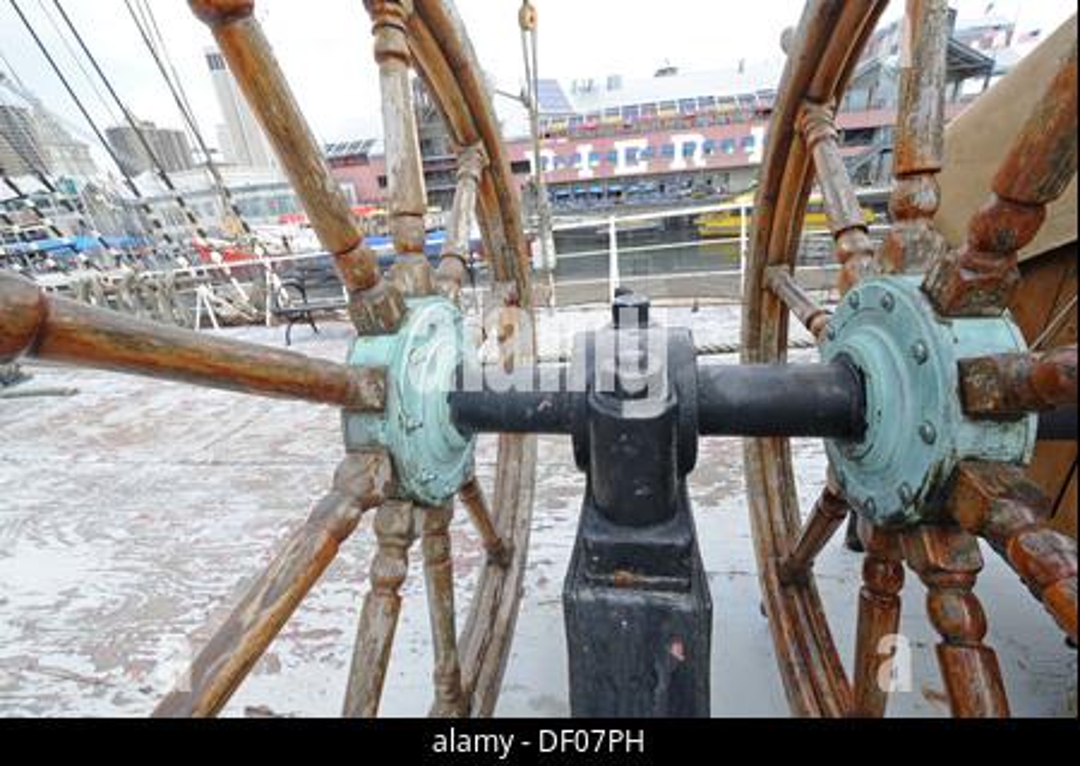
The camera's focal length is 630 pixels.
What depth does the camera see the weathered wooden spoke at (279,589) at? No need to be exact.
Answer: 63cm
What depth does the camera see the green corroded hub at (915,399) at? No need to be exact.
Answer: 66cm
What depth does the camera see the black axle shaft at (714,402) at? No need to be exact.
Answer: 73cm
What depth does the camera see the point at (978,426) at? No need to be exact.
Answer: 61cm
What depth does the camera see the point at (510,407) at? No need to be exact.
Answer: 81cm
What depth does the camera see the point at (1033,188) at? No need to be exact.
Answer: 57cm
